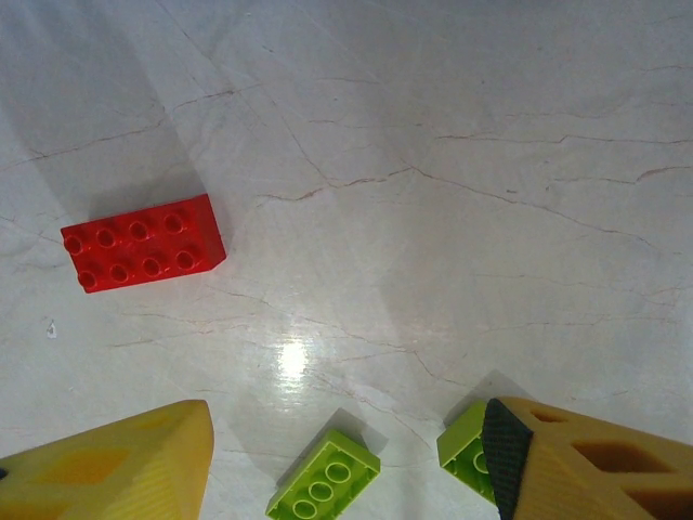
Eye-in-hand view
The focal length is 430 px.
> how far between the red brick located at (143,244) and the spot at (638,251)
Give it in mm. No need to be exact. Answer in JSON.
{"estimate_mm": 211}
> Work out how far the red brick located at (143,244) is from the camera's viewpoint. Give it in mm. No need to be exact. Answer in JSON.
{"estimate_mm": 183}
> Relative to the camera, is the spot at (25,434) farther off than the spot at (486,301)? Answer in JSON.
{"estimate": true}
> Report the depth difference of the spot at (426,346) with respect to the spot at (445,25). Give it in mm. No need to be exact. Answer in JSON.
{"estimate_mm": 41}
